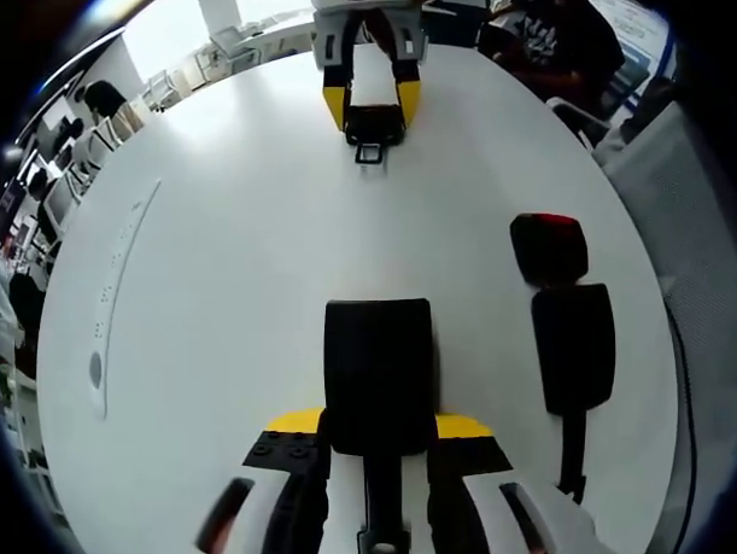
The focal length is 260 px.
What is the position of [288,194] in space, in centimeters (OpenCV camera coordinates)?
(-6.4, -6.7, 19.3)

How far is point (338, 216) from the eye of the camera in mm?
179

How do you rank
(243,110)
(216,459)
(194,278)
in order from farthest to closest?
(243,110), (194,278), (216,459)

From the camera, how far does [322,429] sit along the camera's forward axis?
87 mm

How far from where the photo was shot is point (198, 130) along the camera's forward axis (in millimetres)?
282

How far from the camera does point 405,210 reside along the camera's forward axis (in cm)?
17.7

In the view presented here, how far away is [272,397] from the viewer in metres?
0.130

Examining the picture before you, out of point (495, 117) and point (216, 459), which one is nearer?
point (216, 459)

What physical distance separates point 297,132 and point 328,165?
78 millimetres

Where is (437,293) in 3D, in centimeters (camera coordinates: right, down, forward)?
(4.1, 1.0, 15.0)

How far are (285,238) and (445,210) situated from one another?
117 mm

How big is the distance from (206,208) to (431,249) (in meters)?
0.201

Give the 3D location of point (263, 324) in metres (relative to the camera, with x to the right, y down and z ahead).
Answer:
(-0.066, 0.029, 0.149)

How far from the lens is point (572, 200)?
0.177 metres

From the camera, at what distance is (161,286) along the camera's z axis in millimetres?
168

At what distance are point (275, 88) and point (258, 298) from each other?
35.8cm

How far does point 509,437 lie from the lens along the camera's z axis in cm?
10.9

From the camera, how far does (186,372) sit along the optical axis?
0.450ft

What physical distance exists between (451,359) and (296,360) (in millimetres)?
89

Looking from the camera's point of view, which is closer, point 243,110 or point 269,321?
point 269,321

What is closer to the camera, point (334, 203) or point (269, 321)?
point (269, 321)

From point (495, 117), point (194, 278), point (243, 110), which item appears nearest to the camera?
point (194, 278)

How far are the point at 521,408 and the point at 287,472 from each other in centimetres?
13.1
